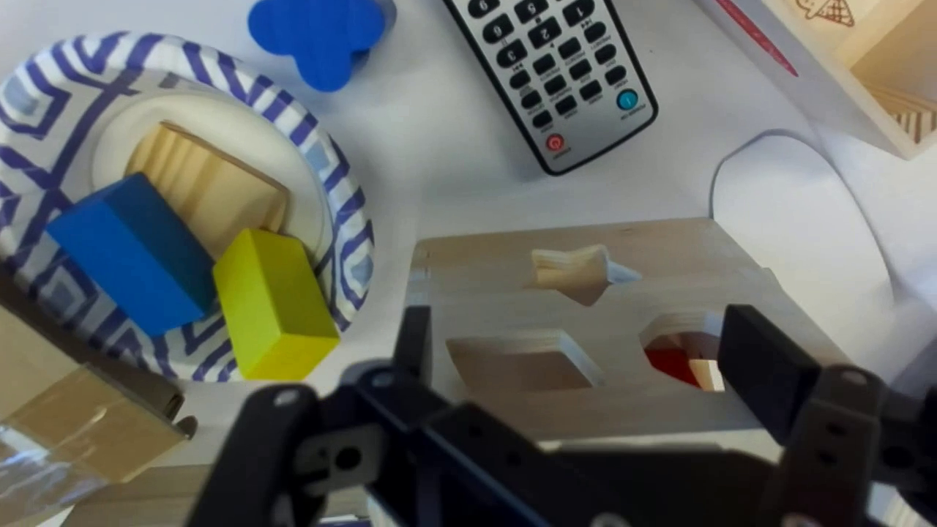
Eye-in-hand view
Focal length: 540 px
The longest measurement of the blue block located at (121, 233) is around 6.0 centimeters.
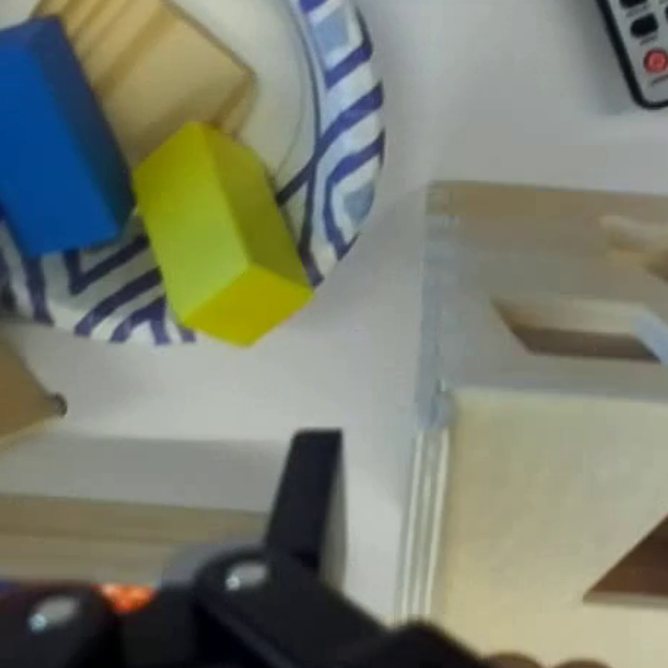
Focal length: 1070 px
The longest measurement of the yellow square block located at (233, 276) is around 6.5 centimeters.
